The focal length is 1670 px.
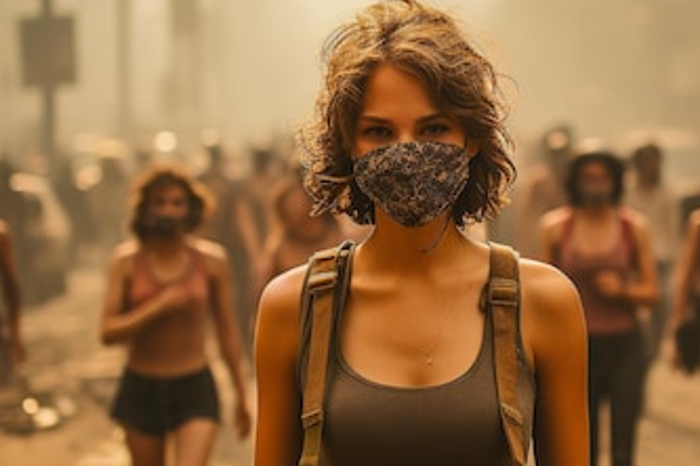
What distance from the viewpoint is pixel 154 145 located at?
30.4 m

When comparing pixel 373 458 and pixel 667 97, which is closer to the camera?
pixel 373 458

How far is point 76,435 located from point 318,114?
9.33 metres

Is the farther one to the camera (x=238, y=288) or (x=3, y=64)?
(x=3, y=64)

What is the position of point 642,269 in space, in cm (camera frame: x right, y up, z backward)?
(137, -17, -777)

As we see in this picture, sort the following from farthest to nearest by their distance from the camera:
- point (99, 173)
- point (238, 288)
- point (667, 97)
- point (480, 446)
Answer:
point (667, 97)
point (99, 173)
point (238, 288)
point (480, 446)

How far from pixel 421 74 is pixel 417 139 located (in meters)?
0.11

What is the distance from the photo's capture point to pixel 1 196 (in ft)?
65.8

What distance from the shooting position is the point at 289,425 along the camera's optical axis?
300 cm

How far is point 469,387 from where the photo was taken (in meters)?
2.82

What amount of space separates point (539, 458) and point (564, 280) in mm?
334

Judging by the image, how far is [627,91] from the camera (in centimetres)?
7401

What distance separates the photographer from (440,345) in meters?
2.89

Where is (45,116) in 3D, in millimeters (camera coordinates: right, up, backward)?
(-5041, 1936, -28090)

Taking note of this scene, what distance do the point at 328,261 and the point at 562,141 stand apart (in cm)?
1121

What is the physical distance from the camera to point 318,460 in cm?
287

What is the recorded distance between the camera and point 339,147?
120 inches

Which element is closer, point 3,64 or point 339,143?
point 339,143

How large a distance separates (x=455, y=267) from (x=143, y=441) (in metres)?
4.00

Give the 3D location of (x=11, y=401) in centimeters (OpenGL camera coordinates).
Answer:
(-268, -134, -1350)

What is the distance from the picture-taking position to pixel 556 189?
12.3 m

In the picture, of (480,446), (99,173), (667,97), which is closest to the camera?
(480,446)

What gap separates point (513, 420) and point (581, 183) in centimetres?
513
